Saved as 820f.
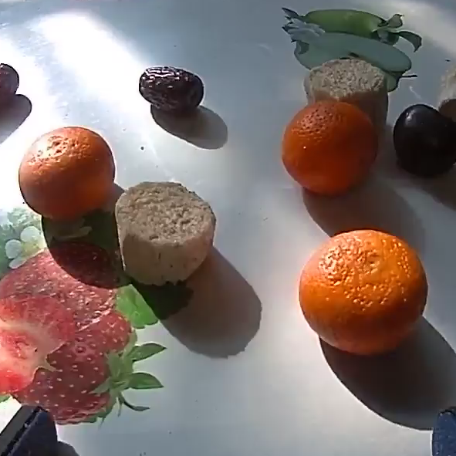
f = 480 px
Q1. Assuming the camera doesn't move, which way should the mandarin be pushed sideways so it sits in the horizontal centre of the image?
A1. Left.

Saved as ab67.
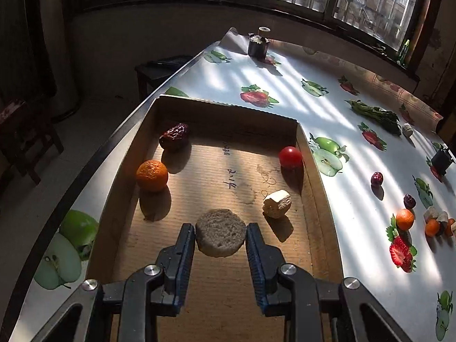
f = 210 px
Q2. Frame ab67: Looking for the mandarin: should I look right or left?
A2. Left.

